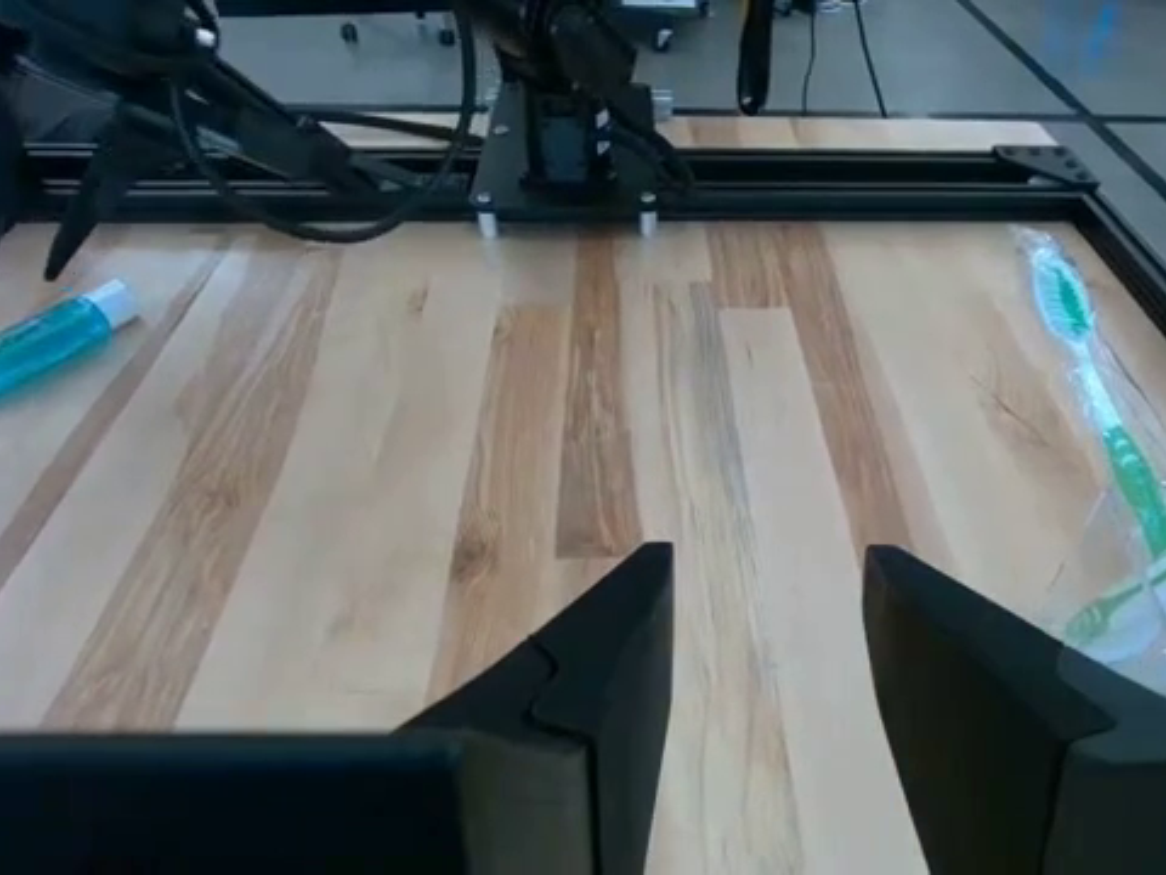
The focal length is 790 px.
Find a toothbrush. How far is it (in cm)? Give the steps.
Pixel: (1065, 305)
Opposite edges: (1040, 245), (1163, 551)
Span in pixels = sqrt((1163 - 1040)**2 + (551 - 245)**2) = 330 px
Physical span ~ 11.3 cm
Distance = focal length * physical span / span in pixels = 790 * 11.3 / 330 = 27.1 cm
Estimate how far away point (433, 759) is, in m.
0.035
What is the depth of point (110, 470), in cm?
36.3
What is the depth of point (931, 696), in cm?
8.1
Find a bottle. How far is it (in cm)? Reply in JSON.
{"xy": [6, 360], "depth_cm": 39.1}
